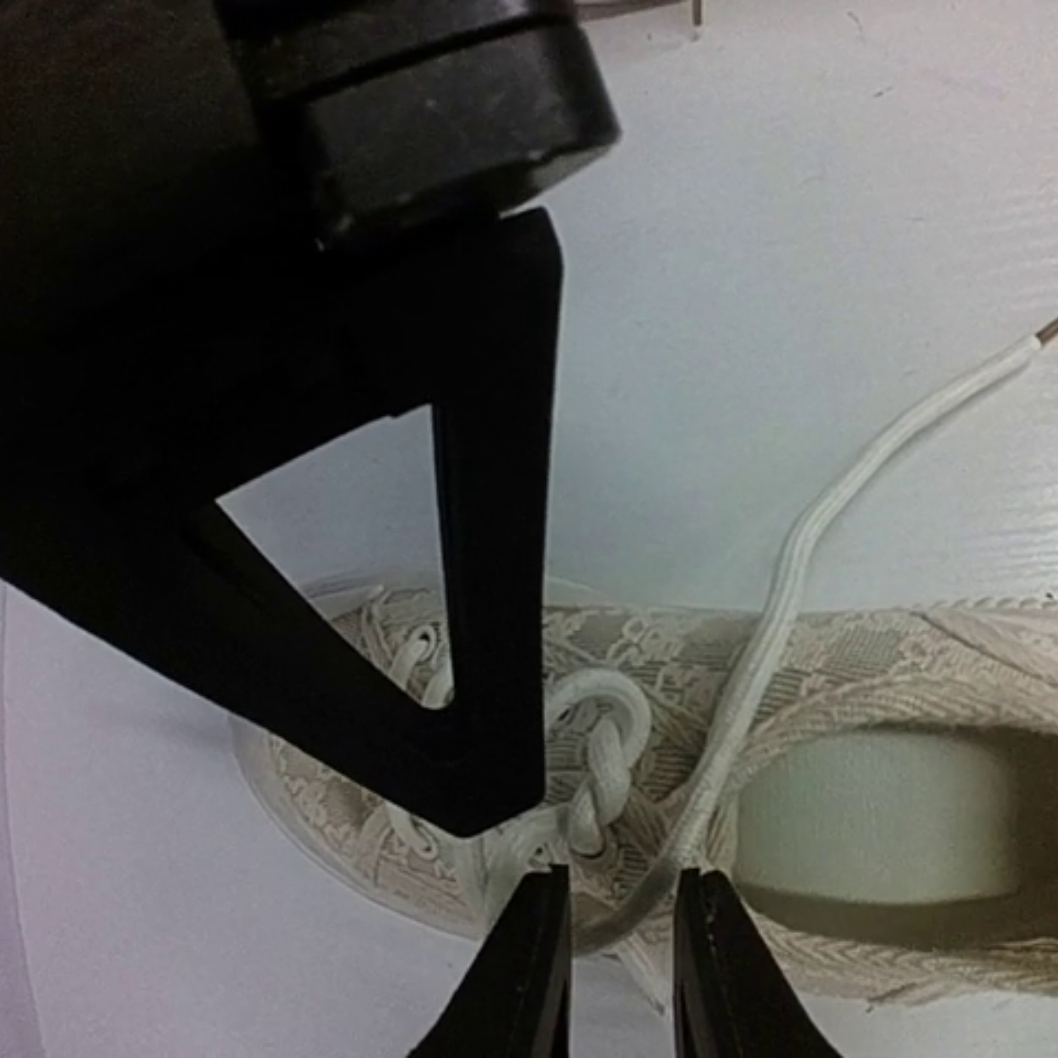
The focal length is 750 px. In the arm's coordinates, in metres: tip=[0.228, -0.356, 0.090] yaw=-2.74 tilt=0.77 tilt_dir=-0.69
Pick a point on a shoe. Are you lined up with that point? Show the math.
Shoe: pixel (1019, 854)
Spot straight below the gripper: (633, 895)
Offset right in the picture ≈ 0.055 m
Offset up in the picture ≈ -0.007 m (measured parallel to the ground, though from here the point appears above the landing spot)
Picture right, in the arm's axes = (cos(yaw), sin(yaw)) = (cos(-2.74), sin(-2.74)) = (-0.920, -0.391)
Picture up, in the arm's axes = (-sin(yaw), cos(yaw)) = (0.391, -0.920)
Move = offset right × picture right + offset up × picture up = 0.055 × (-0.920, -0.391) + (-0.007) × (0.391, -0.920) = (-0.053, -0.015) m
New position = tip + move = (0.228, -0.356) + (-0.053, -0.015) = (0.175, -0.371) m
Distance to move = √((-0.053)² + (-0.015)²) = 0.055 m
Lined up (within 0.02 m)? 0.055 ≥ 0.02, so no
